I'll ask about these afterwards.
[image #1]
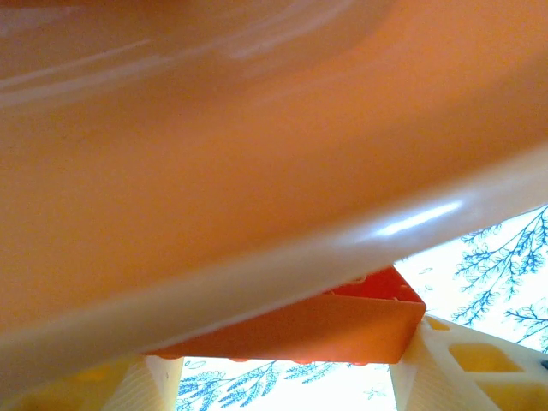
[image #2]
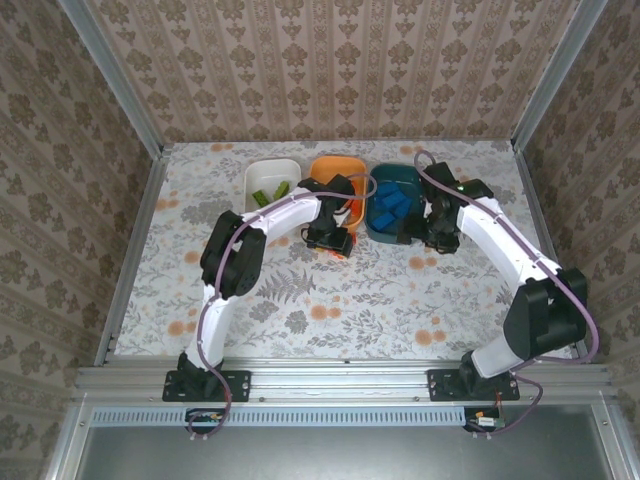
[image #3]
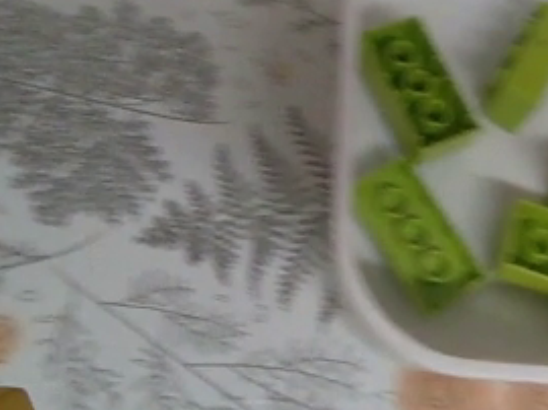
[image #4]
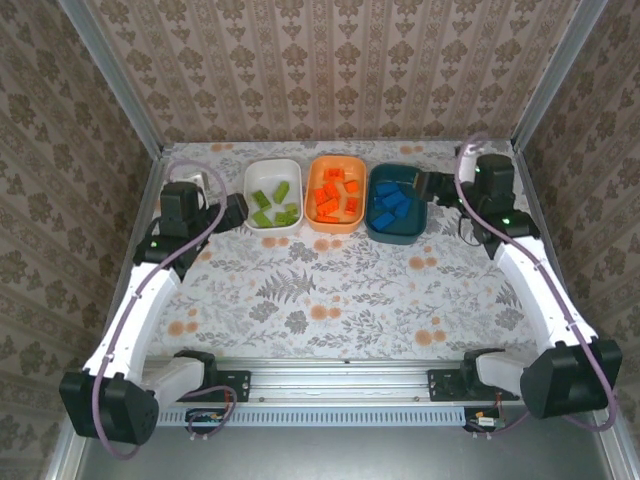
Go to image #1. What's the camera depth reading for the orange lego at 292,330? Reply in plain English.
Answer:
Depth: 7.6 centimetres.
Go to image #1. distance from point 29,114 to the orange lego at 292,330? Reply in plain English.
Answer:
It comes to 7.7 centimetres.
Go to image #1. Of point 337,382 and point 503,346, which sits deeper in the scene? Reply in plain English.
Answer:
I'd go with point 337,382.
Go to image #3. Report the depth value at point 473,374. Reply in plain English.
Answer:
Roughly 26.3 centimetres.
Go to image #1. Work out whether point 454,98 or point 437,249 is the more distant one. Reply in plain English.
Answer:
Looks like point 437,249.
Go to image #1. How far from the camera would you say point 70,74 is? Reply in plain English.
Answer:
Maybe 7.3 centimetres.
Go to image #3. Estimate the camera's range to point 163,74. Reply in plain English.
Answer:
Roughly 36.2 centimetres.
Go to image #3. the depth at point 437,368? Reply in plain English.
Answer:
The camera is 26.3 centimetres from point 437,368.
